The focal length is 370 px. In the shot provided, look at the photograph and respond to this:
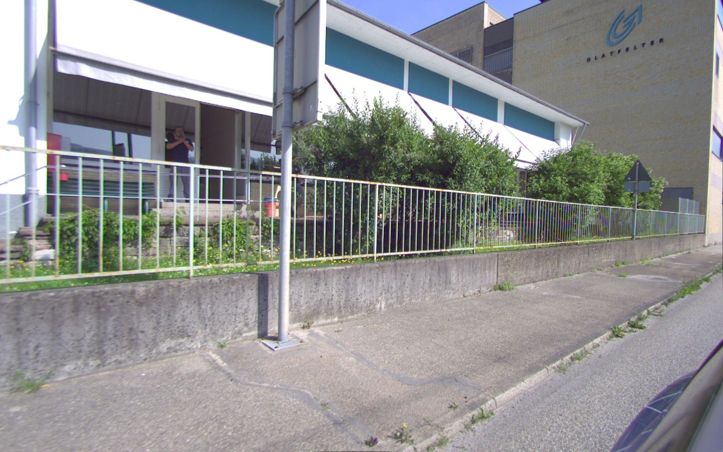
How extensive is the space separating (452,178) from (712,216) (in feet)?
82.2

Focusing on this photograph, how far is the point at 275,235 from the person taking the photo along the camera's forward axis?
280 inches

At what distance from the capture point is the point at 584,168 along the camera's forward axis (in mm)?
13683

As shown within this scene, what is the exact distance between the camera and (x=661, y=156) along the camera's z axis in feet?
80.6

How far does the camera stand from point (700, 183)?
2310 centimetres

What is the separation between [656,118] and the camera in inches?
974

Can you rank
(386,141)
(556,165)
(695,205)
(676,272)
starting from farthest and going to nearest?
1. (695,205)
2. (556,165)
3. (676,272)
4. (386,141)

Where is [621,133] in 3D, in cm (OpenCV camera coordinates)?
(1858, -597, 2623)

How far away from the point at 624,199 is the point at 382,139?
12.6 m

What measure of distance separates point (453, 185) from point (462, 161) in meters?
0.51

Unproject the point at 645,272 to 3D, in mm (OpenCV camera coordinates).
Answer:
(8174, 1387, 10582)

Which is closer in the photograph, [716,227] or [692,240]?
[692,240]

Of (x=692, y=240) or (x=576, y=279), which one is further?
(x=692, y=240)

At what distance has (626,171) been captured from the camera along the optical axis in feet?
48.8

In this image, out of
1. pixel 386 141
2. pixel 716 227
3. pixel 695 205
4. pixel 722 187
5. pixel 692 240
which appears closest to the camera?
pixel 386 141

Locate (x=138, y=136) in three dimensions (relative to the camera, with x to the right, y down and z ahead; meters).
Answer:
(-10.91, -4.10, 18.68)

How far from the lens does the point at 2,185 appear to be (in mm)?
6348

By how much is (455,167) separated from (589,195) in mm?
7849

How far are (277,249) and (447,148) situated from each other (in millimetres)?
3870

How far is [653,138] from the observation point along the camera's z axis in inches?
979

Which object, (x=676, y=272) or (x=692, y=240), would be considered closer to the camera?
(x=676, y=272)

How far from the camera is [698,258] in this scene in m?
14.5

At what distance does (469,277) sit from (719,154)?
92.3 ft
